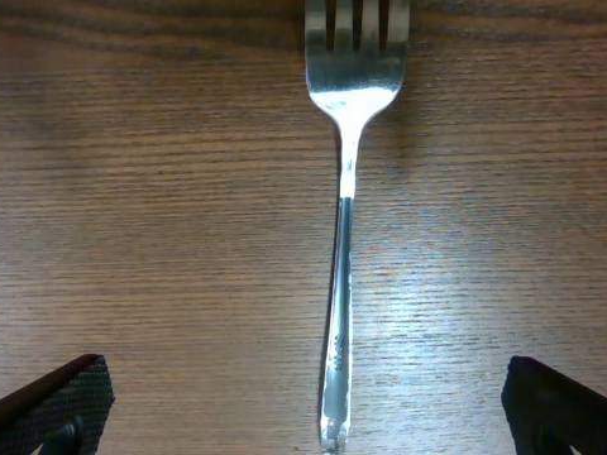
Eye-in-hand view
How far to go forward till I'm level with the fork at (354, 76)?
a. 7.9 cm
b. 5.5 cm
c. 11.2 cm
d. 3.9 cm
d.
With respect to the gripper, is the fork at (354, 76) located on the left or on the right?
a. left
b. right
b.
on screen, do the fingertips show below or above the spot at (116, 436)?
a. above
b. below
a.
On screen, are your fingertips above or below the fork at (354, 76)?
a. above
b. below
b.
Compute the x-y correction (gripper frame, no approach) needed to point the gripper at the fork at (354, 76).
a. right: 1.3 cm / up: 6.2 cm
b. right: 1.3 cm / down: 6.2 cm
a.
